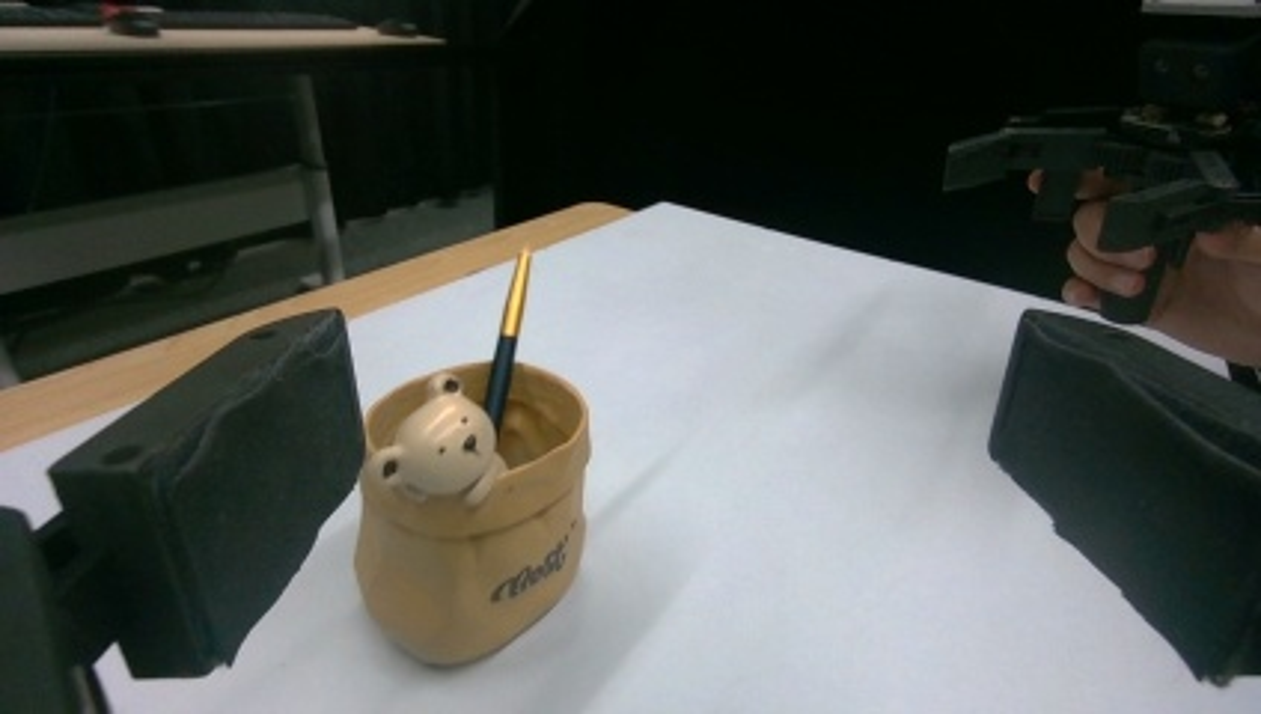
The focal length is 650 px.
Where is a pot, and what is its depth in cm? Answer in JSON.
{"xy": [474, 536], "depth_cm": 19.6}
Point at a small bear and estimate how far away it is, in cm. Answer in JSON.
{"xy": [438, 453], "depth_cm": 17.2}
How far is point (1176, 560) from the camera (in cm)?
6.5
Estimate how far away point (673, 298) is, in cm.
50.8
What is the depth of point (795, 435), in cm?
35.8
